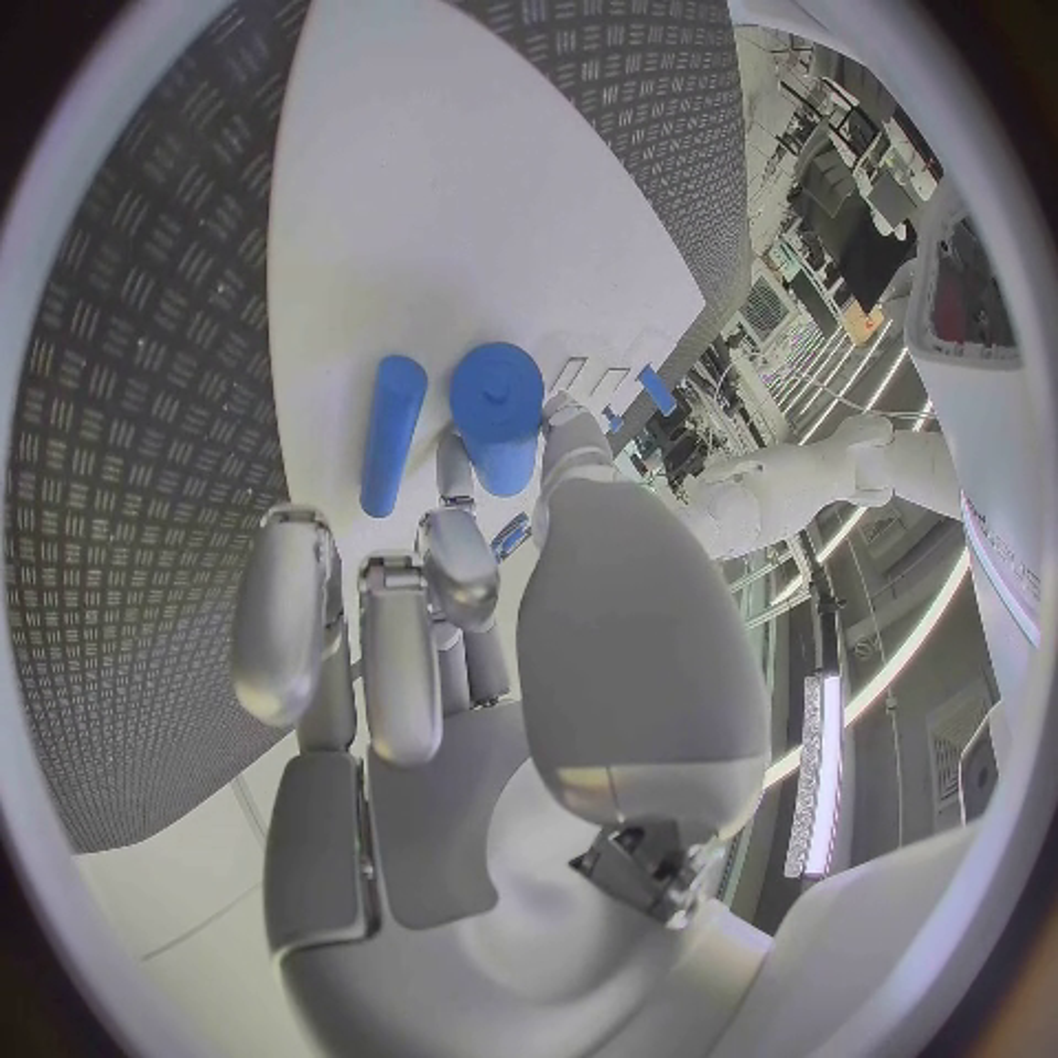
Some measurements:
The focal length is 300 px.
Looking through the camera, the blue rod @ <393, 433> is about 8.5 cm away.
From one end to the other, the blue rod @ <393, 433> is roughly 5.2 cm.
